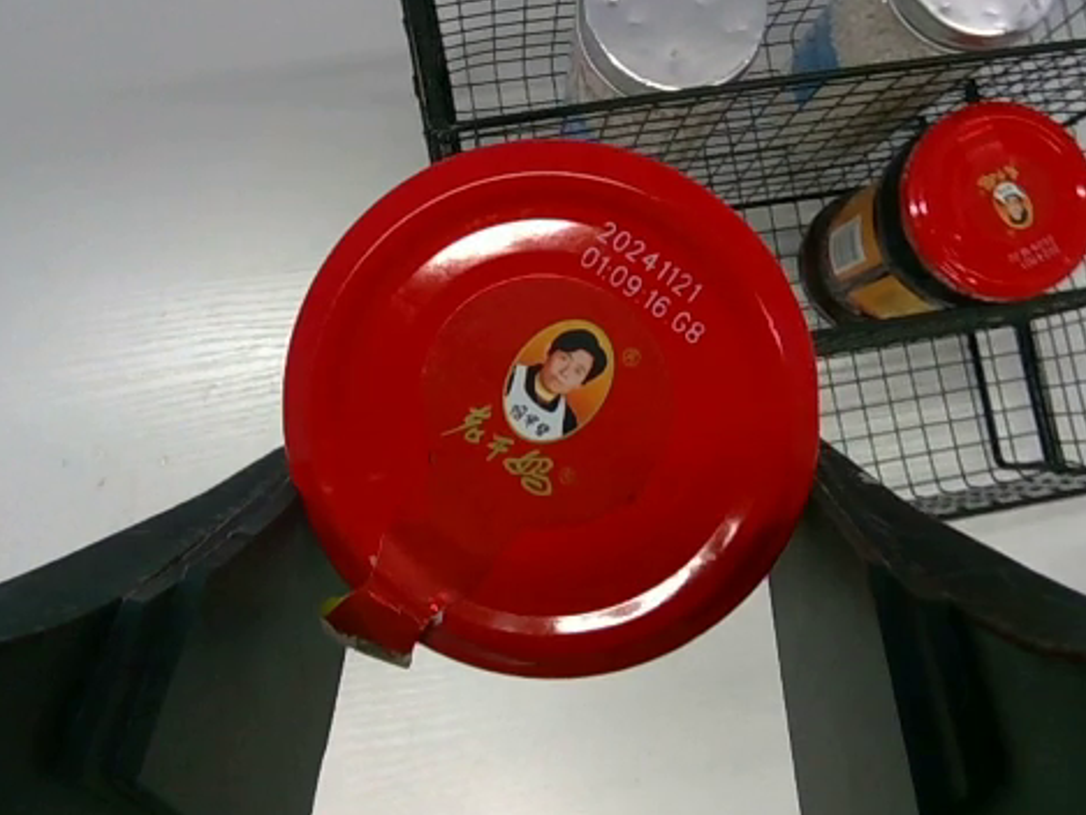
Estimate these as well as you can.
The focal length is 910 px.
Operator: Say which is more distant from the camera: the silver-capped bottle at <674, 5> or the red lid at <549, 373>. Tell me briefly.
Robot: The silver-capped bottle.
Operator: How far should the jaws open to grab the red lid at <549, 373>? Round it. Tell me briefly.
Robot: Just about 6cm.
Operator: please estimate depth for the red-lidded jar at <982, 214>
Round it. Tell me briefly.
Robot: Somewhere near 29cm.
